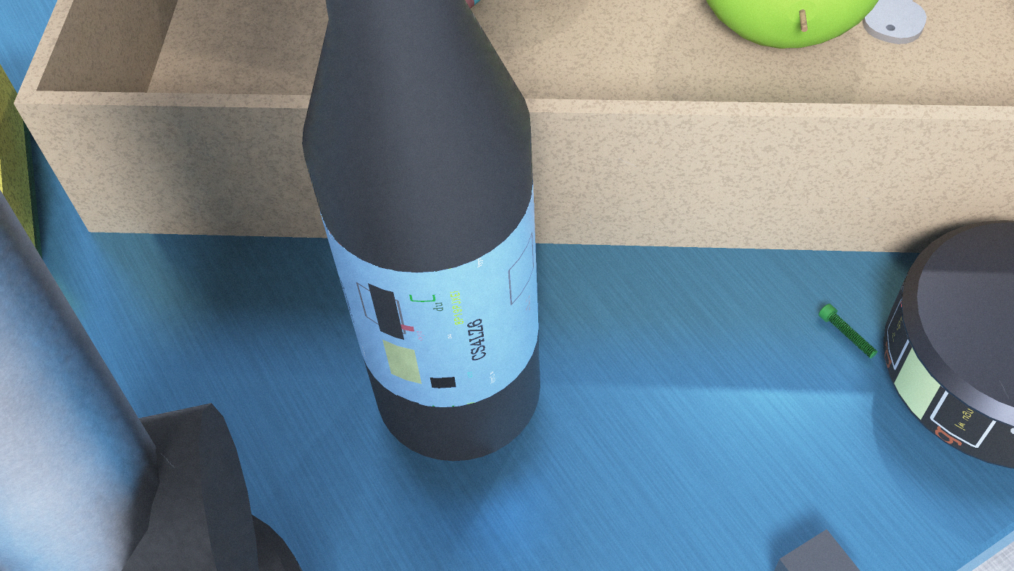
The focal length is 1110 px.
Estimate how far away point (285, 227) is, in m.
0.441
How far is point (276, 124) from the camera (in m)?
0.390
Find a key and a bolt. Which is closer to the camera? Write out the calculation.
Key: at (895, 21), depth: about 49.1 cm
Bolt: at (846, 330), depth: about 40.5 cm
Compare the depths: 40.5 < 49.1
Closer to the camera: bolt
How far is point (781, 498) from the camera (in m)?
0.374
